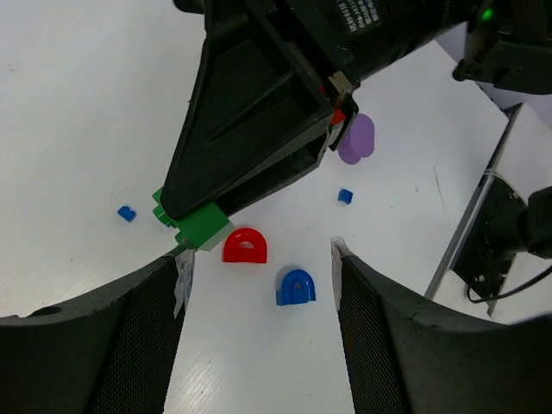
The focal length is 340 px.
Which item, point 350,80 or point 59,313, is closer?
point 59,313

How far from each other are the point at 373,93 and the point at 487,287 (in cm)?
34.0

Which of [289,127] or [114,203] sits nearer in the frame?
[289,127]

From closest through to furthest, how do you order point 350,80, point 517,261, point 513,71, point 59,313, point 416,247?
point 59,313 → point 350,80 → point 513,71 → point 416,247 → point 517,261

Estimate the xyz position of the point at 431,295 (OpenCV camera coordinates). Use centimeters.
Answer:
(22.3, 12.3, 47.7)

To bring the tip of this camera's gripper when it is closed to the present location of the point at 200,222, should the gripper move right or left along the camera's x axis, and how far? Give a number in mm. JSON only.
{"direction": "left", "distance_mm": 26}

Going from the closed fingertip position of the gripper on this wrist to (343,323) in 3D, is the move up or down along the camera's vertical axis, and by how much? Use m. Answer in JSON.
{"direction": "down", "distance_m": 0.025}

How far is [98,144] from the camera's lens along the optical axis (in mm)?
362

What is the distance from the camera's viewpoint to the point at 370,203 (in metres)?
0.472

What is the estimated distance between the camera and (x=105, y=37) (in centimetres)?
38.8

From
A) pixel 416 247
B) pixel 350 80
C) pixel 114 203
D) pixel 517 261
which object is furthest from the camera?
pixel 517 261

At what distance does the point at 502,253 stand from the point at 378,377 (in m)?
0.533

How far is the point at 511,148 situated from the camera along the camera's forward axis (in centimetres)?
59.4

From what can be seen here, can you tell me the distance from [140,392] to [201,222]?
6.9 centimetres

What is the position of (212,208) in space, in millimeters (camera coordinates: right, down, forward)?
(-27, 0, 146)

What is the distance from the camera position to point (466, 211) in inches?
21.03

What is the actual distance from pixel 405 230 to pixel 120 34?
0.449 m

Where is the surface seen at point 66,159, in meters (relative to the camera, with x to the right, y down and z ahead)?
(-0.217, -0.052, 0.348)

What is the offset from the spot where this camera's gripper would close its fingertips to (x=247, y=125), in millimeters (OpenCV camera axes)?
(-6, -54, -4)

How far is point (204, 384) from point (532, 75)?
0.372 metres

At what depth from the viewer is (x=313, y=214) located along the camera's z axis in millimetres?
436

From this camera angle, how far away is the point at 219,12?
14.4 cm

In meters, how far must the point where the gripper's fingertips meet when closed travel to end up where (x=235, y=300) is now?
0.248

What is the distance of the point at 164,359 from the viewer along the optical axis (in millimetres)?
112

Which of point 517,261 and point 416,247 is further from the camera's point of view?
point 517,261

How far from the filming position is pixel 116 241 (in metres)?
0.349

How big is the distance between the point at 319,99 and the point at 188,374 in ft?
1.057
